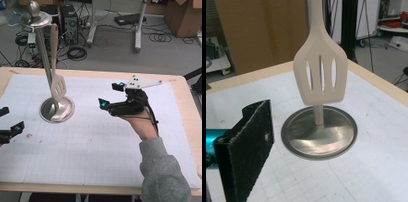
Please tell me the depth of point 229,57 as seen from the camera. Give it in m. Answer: 2.19 m
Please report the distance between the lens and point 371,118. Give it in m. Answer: 0.41 m
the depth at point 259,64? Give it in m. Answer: 2.00 m
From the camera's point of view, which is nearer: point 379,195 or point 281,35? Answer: point 379,195
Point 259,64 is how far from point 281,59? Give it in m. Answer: 0.22 m
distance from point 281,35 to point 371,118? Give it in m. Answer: 1.68 m
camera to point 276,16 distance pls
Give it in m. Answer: 1.81 m
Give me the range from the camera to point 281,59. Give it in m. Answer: 2.05 m
